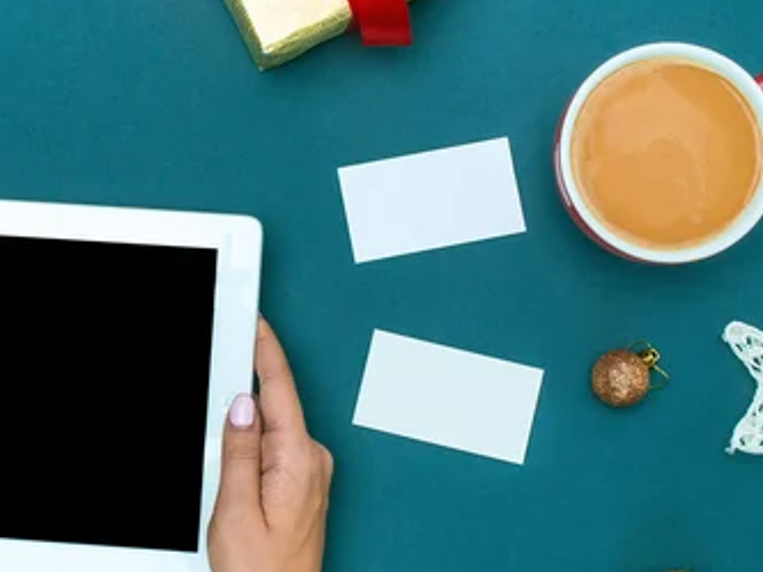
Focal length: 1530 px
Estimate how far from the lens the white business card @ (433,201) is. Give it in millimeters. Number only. 780
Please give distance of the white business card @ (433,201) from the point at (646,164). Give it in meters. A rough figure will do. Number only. 0.11
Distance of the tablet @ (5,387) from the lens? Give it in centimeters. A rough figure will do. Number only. 75
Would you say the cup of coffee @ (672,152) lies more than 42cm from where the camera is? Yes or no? Yes
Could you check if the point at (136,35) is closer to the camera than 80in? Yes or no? Yes
